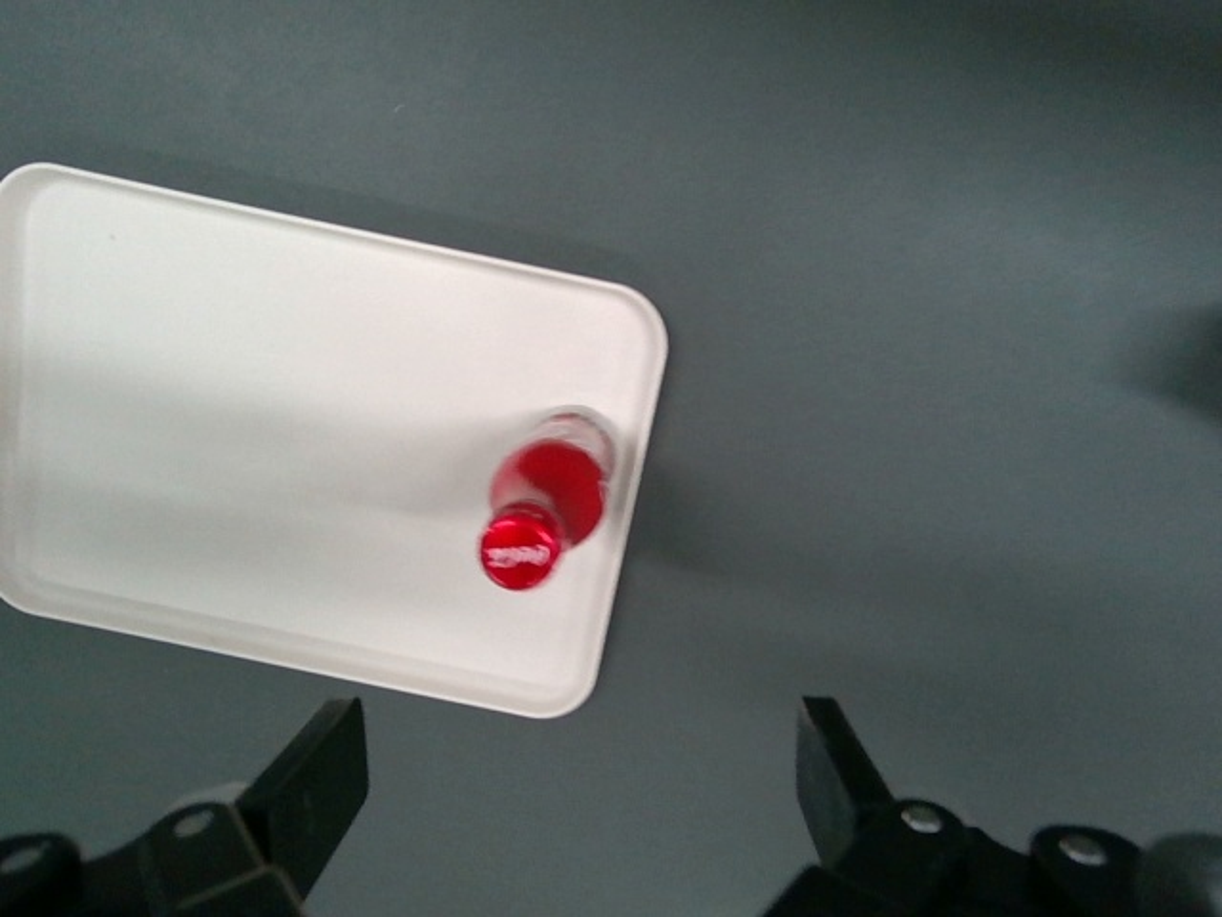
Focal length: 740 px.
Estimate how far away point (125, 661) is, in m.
0.467
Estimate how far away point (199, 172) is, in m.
0.405
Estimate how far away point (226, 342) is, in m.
0.422
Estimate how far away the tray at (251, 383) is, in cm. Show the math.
Real size ≈ 27.1 cm
Opposite edges: (253, 660), (342, 228)
Size in pixels = √((342 − 253)² + (660 − 228)²) = 441 px
Depth = focal length × real size ÷ size in pixels = 740 × 27.1 ÷ 441 = 45.5 cm
